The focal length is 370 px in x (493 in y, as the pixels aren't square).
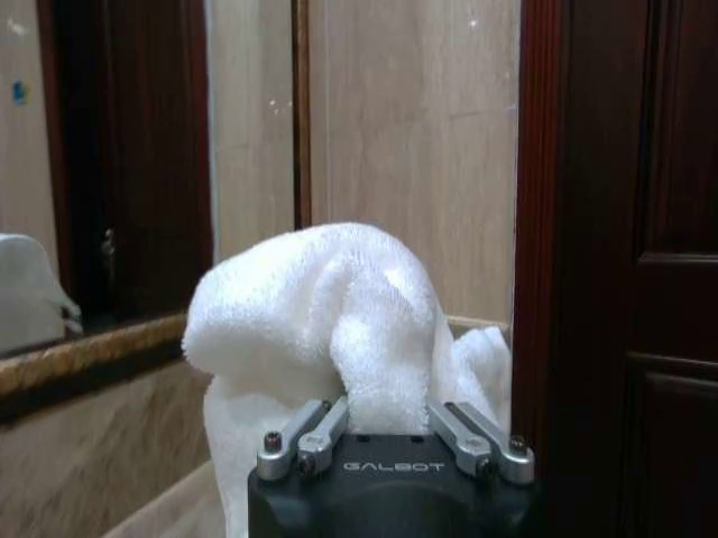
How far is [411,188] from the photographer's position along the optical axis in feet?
2.353

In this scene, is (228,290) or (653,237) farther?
(653,237)

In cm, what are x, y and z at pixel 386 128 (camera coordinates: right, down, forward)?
(4.0, -21.6, 73.3)

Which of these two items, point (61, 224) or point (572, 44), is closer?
point (572, 44)

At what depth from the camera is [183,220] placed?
1086 mm

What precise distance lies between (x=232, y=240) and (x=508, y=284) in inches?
25.02

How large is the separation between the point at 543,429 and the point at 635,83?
1.541 feet

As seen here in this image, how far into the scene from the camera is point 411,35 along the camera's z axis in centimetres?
70.5

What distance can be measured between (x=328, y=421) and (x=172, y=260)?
3.669 feet

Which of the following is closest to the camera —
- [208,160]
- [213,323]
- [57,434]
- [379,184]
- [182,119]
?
[213,323]

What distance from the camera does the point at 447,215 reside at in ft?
2.258

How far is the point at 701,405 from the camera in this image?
62.2 cm

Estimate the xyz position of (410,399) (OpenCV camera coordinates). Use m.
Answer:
(0.022, 0.049, 0.190)

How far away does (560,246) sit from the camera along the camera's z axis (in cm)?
63.0

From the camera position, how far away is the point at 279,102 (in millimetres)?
836

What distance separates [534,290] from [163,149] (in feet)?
3.515

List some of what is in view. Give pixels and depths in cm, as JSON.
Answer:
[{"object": "towel", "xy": [325, 337], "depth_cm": 20.0}]

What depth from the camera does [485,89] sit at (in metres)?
0.651
